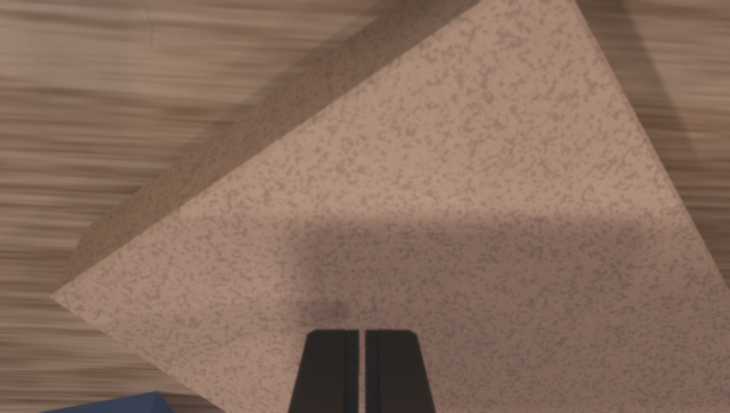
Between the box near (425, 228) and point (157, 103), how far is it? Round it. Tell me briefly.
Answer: About 2 inches.
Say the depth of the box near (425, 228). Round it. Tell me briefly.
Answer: 4 inches, roughly.
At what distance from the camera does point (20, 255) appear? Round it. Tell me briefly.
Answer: Maybe 5 inches.
